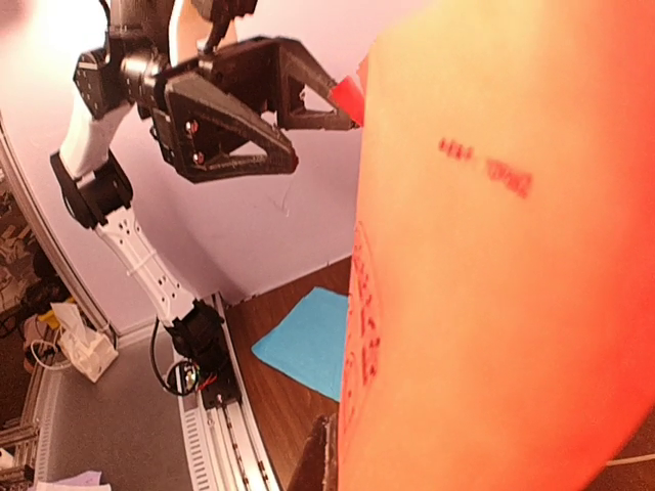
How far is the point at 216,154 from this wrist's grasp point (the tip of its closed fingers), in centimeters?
16.3

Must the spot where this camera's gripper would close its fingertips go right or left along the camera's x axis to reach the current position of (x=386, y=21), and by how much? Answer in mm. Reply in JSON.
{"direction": "right", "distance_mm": 116}

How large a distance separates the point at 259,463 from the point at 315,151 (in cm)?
61.1

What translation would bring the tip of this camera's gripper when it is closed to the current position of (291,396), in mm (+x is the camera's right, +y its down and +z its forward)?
(-69, 196, 437)

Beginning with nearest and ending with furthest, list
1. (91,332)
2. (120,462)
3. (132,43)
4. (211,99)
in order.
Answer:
1. (211,99)
2. (132,43)
3. (120,462)
4. (91,332)

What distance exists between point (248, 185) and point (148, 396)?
0.475 metres

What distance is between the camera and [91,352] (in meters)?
0.591

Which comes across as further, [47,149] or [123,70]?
[47,149]

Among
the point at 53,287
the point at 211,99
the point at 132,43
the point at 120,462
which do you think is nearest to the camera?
the point at 211,99

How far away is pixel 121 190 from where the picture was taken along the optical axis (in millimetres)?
448

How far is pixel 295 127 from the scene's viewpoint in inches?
9.24

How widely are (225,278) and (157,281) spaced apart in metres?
0.303

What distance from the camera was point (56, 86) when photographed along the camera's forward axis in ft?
1.448

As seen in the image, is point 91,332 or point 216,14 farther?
point 91,332

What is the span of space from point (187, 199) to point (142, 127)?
177 millimetres

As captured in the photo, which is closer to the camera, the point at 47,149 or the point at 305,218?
the point at 47,149

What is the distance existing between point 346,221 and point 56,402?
2.709 ft

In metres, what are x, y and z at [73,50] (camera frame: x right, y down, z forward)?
(-0.458, -0.340, 0.427)

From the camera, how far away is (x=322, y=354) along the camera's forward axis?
0.591 metres

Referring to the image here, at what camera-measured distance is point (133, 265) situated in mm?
462

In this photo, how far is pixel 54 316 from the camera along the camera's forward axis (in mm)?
736

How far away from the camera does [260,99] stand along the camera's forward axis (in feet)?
0.741

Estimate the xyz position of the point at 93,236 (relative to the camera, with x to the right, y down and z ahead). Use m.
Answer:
(-0.488, -0.013, 0.595)

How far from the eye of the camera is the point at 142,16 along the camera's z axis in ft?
0.630

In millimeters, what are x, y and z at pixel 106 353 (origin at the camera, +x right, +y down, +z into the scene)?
(-500, 245, 632)

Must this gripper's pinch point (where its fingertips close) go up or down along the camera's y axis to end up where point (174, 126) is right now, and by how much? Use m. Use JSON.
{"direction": "up", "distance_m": 0.119}

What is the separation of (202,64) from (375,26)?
0.615m
